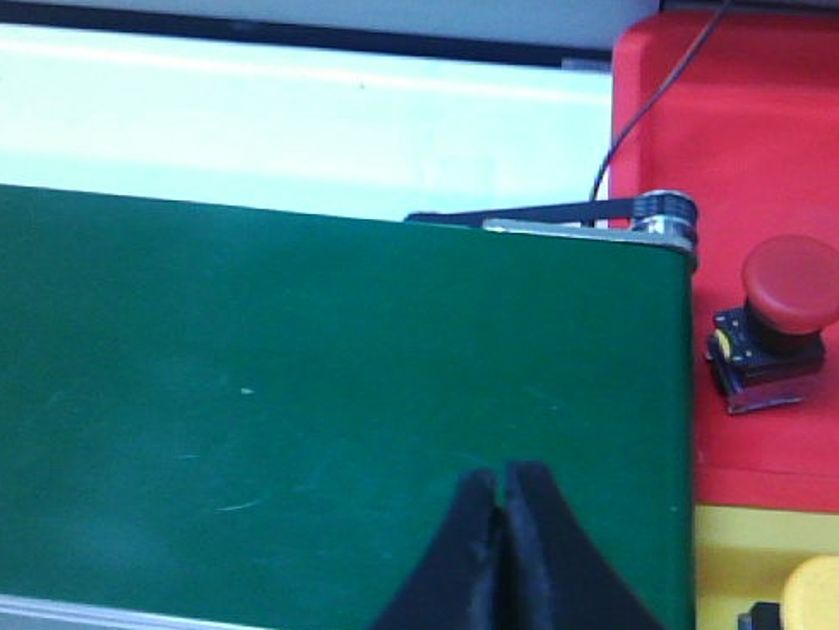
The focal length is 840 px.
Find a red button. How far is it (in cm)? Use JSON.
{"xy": [800, 281], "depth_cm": 28.8}
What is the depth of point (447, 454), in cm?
26.4
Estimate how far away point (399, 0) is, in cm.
44.3
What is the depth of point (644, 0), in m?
0.423
